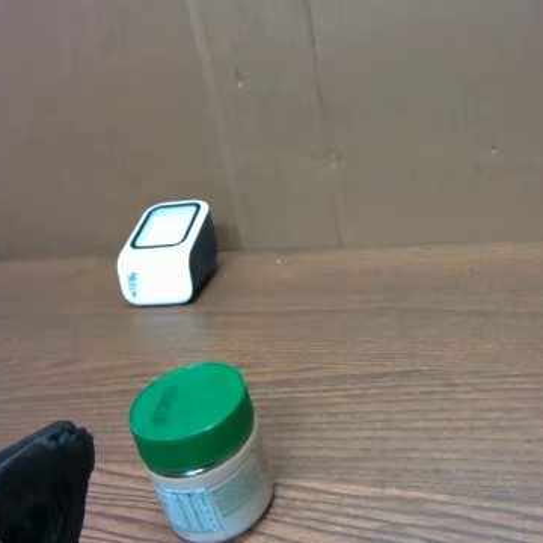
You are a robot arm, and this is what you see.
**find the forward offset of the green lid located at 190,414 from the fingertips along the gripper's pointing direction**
About 0.135 m.

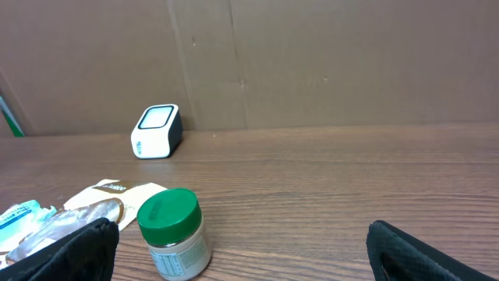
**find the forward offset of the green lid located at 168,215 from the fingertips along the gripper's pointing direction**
About 0.134 m.

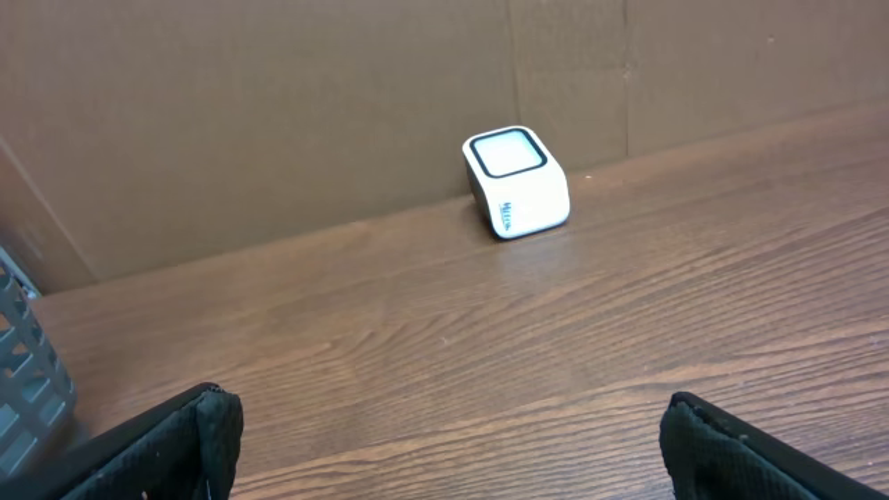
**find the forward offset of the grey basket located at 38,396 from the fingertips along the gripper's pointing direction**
About 0.162 m.

